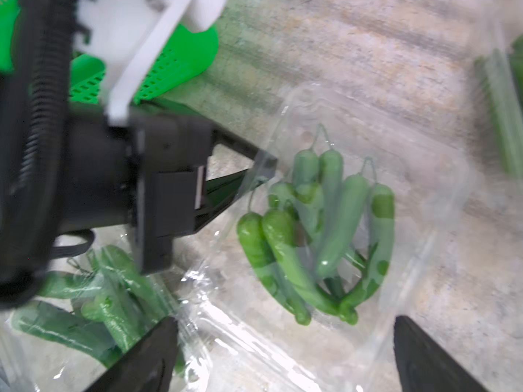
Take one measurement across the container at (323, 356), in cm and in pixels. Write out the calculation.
Real size: about 24.5 cm
Edges: (258, 366), (398, 120)
Size in pixels = sqrt((398 - 258)^2 + (366 - 120)^2) = 283 px
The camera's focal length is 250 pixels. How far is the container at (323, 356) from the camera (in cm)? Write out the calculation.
Distance = focal length * real size / size in pixels = 250 * 24.5 / 283 = 21.6 cm
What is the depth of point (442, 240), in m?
0.210
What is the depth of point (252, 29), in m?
0.269
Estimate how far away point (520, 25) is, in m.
0.223
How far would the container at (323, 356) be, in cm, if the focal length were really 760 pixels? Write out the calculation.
Distance = focal length * real size / size in pixels = 760 * 24.5 / 283 = 65.8 cm
